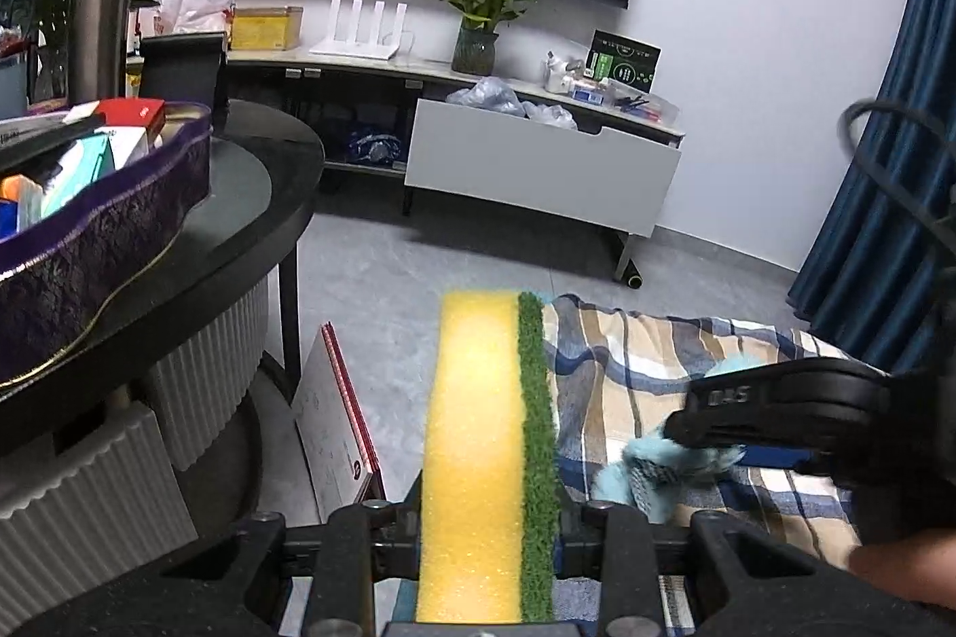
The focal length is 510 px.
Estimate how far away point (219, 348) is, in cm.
37.6
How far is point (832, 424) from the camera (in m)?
0.132
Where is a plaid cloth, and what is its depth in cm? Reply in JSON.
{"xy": [622, 369], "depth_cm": 33.4}
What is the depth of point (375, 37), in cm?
119.6
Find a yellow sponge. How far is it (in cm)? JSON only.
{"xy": [471, 504], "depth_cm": 10.1}
